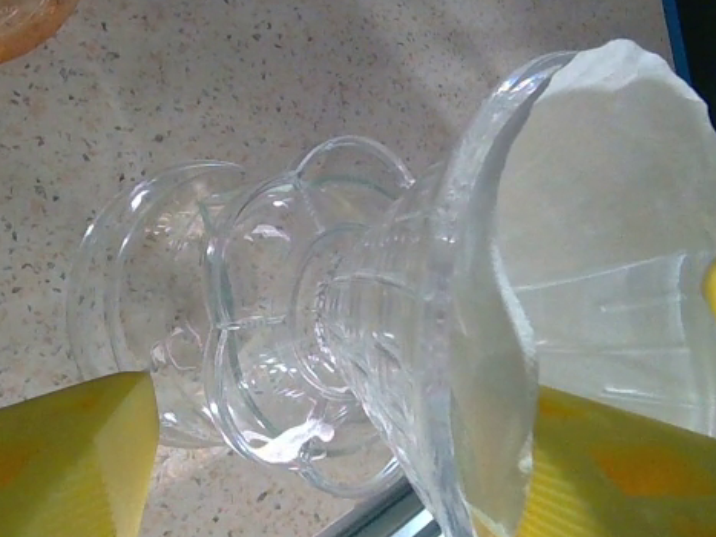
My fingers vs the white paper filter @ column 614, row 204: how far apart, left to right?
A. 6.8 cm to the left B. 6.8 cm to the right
B
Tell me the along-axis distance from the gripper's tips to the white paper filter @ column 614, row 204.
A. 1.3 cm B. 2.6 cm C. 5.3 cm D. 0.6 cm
C
